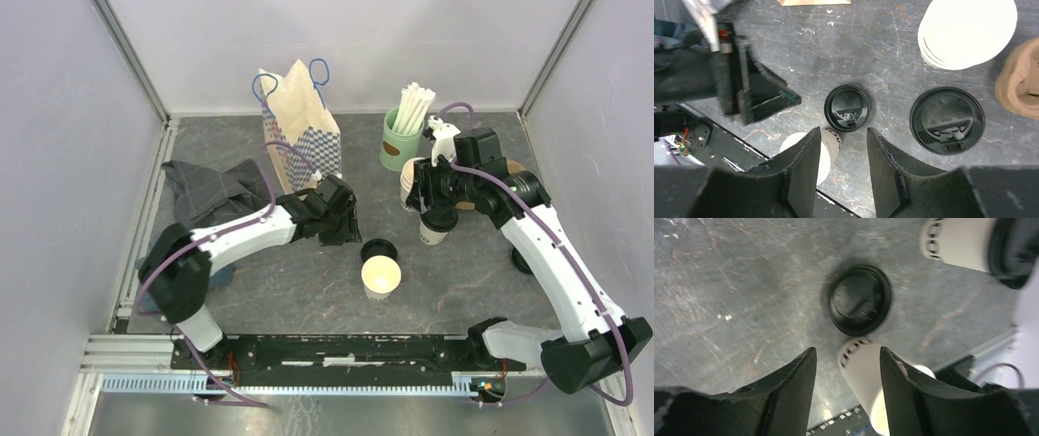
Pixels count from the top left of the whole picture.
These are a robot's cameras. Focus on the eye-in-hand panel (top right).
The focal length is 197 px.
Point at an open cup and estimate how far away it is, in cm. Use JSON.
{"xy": [824, 163], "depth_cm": 30.0}
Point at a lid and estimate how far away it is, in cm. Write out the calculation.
Location: (848, 108)
Endpoints: (830, 92), (863, 125)
Apparent size = sqrt((863 - 830)^2 + (125 - 92)^2) = 47 px
Actual size: about 9.4 cm
Depth = focal length * actual size / apparent size = 197 * 9.4 / 47 = 39.4 cm
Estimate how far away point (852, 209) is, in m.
0.416
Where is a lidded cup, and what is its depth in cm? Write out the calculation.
Location: (946, 120)
Endpoints: (946, 86), (946, 155)
Apparent size = 155 - 86 = 69 px
Actual size: about 8.6 cm
Depth = focal length * actual size / apparent size = 197 * 8.6 / 69 = 24.6 cm
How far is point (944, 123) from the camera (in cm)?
24.4
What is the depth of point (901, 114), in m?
0.372
